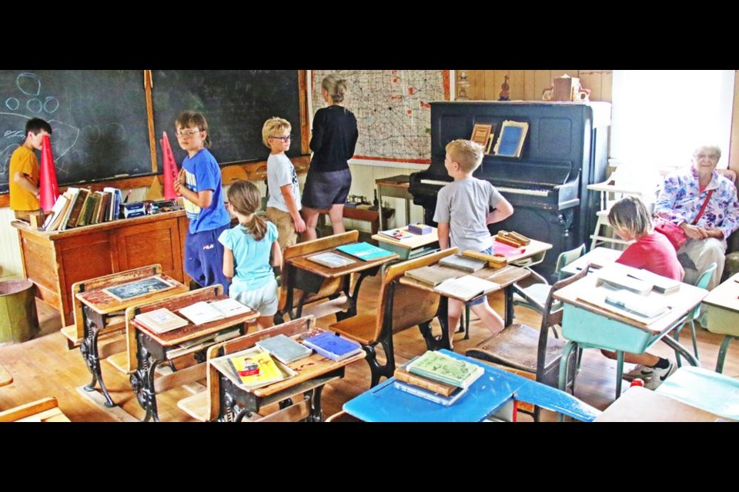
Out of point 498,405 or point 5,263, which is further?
point 5,263

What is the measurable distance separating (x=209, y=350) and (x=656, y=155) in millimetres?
4288

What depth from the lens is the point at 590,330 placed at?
9.80 feet

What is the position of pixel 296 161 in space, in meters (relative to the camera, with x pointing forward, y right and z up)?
(7.12, -0.76, 0.89)

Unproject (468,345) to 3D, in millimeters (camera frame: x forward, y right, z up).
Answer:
(4422, 645, -650)

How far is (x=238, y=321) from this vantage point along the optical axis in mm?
3127

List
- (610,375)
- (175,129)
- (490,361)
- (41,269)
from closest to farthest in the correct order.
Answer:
(490,361), (610,375), (41,269), (175,129)

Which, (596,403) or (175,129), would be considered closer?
(596,403)

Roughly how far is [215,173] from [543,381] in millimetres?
2189

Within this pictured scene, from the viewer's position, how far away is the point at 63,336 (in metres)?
4.78

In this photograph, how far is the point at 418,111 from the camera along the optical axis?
6.75m

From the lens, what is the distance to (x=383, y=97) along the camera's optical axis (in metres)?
7.05

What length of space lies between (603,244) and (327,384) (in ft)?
9.61

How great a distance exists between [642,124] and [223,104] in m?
3.71

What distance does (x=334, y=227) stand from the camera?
5742 millimetres

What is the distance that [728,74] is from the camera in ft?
16.3

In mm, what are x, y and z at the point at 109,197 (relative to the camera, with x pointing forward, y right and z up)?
(5098, -1952, 362)

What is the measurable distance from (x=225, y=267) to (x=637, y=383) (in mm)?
2099

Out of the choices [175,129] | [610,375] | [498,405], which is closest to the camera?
[498,405]

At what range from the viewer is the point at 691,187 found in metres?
4.89

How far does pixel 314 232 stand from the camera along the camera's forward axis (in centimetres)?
562

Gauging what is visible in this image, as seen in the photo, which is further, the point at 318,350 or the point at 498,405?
the point at 318,350

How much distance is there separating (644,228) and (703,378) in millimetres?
1177
